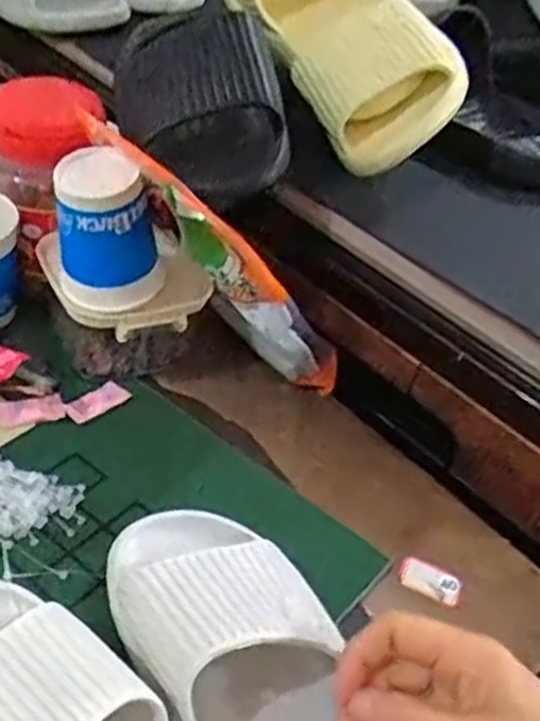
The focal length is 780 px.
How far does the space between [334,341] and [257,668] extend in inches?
11.34

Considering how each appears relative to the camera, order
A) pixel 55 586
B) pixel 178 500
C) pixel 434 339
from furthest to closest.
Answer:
pixel 434 339 → pixel 178 500 → pixel 55 586

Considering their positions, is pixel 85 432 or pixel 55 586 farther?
pixel 85 432

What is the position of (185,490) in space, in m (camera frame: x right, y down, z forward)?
(-0.055, 0.085, 0.501)

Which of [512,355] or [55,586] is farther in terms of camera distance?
[512,355]

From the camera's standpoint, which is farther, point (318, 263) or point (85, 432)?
point (318, 263)

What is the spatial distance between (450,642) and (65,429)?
0.29 m

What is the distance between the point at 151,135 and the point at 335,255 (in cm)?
15.5

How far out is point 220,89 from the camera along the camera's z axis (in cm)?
54.2

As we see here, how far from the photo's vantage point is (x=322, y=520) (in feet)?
1.65

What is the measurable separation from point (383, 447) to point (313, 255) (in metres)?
0.15

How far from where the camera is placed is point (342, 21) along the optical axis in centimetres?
69.1

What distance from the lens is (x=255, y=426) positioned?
1.845 feet

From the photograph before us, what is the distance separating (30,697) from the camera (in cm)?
31.9

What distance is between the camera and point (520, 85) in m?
0.70

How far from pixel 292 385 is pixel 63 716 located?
342 mm

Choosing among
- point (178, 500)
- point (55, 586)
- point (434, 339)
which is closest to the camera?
point (55, 586)

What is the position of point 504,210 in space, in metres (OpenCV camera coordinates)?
(0.191, -0.120, 0.688)

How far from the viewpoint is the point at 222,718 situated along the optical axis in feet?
1.24

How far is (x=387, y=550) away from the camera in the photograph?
0.49 m

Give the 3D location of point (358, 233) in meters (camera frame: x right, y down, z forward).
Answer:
(0.061, -0.087, 0.571)

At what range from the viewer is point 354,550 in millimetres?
491

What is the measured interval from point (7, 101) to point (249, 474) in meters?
0.31
